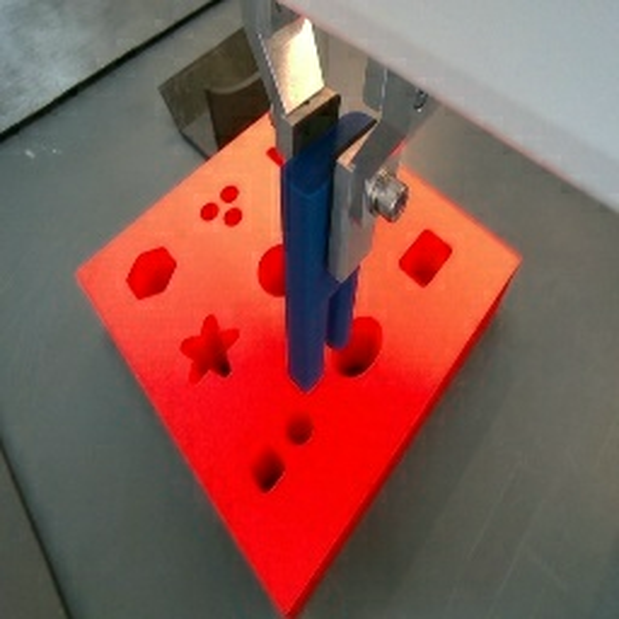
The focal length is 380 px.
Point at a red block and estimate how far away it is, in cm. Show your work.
Location: (189, 293)
Endpoints: (114, 239), (413, 437)
Size in the image = sqrt((413 - 114)**2 + (437 - 239)**2) = 359 px
True size ~ 23.8 cm
Distance from the camera = focal length * true size / size in the image = 380 * 23.8 / 359 = 25.2 cm
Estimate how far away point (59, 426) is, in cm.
28.0
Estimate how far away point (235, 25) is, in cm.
51.5
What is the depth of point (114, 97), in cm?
45.7
